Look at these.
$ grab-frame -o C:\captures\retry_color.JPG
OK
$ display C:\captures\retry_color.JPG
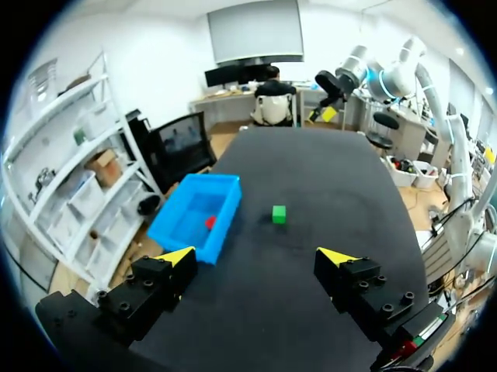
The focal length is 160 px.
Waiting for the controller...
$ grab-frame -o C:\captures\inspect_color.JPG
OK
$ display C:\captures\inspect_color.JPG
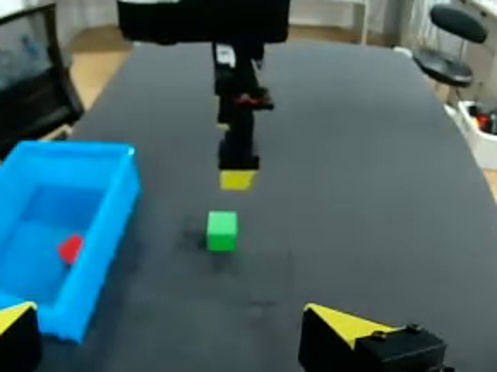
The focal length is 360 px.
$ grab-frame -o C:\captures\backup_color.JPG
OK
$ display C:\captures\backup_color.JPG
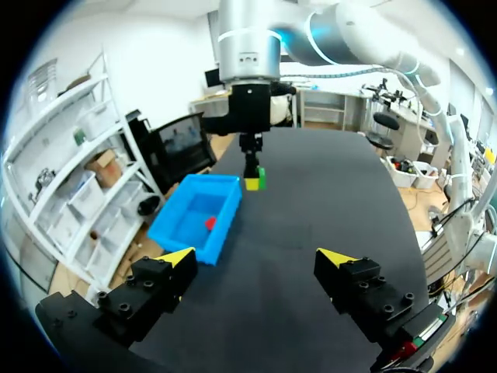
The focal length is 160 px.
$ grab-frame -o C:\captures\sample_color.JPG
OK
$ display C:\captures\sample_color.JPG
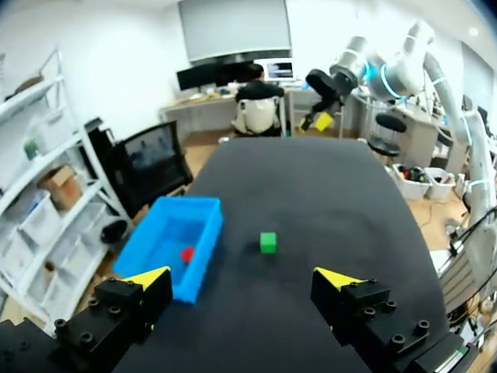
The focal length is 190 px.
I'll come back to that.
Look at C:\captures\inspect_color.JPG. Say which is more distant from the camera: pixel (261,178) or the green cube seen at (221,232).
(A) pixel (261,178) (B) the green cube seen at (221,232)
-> A
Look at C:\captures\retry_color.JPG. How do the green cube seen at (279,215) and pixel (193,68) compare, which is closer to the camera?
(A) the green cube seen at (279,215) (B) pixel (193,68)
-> A
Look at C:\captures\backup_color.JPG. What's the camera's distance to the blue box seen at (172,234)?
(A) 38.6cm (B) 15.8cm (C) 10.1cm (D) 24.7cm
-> A
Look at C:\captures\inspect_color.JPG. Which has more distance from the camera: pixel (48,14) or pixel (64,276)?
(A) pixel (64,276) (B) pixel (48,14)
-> B
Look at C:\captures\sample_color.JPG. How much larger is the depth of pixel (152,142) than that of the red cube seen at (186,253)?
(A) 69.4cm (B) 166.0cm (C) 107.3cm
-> A
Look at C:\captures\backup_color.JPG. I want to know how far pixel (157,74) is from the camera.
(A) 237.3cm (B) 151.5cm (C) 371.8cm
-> B
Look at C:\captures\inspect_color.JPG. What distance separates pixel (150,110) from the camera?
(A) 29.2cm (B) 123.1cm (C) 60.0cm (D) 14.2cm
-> C
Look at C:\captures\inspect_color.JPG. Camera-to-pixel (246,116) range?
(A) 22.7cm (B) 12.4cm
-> A
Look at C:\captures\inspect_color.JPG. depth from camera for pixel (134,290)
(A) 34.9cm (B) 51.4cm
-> A
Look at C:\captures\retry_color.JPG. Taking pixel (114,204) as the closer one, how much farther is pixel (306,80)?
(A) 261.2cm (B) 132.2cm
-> B
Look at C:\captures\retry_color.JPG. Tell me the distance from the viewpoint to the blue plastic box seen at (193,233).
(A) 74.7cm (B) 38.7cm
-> B
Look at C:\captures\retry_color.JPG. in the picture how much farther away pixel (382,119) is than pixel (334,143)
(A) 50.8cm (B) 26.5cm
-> A
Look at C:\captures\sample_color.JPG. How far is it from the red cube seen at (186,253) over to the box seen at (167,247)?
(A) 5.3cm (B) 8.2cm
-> B
